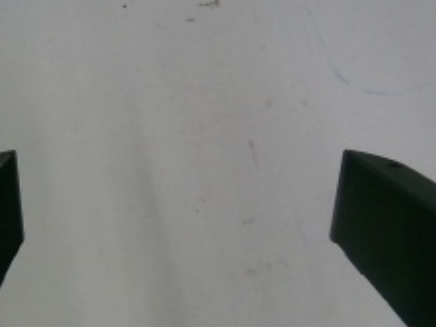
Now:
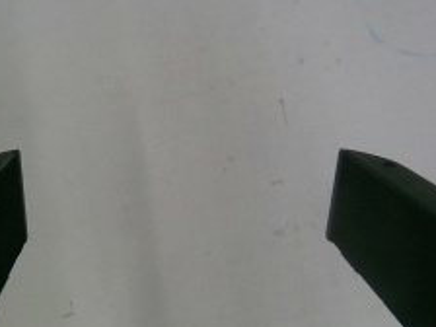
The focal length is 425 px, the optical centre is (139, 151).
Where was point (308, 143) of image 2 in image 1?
[275, 181]
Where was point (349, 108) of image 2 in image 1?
[315, 146]
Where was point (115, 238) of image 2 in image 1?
[91, 274]
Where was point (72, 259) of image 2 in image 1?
[50, 295]
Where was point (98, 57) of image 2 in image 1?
[76, 105]
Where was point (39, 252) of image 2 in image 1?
[20, 287]
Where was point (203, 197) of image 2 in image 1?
[174, 234]
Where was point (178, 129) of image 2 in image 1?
[150, 170]
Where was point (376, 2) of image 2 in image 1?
[340, 45]
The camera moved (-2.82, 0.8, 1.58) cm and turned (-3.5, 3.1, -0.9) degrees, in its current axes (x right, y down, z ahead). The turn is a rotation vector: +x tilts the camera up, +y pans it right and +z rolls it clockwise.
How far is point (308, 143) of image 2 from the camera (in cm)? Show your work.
Same point in image 1: (275, 181)
Lens distortion: small
Corrected for the turn = (275, 181) rotated by (3.5, -3.1, 0.9) degrees = (249, 157)
Parallax in x = 249 - 308 = -59 px
Pixels from centre = 249 - 139 = 110 px
Depth = (focal length * move right - pixels from centre * move ahead) / parallax = (425 * (-2.82) - 110 * 1.58) / (-59) = (-1198.5 - 173.8) / (-59) = -1372.3 / (-59) = 23.3 cm
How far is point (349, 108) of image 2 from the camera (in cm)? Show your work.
Same point in image 1: (315, 146)
Lens distortion: small
Corrected for the turn = (315, 146) rotated by (3.5, -3.1, 0.9) degrees = (289, 123)
Parallax in x = 289 - 349 = -60 px
Pixels from centre = 289 - 139 = 150 px
Depth = (focal length * move right - pixels from centre * move ahead) / parallax = (425 * (-2.82) - 150 * 1.58) / (-60) = (-1198.5 - 237) / (-60) = -1435.5 / (-60) = 23.9 cm
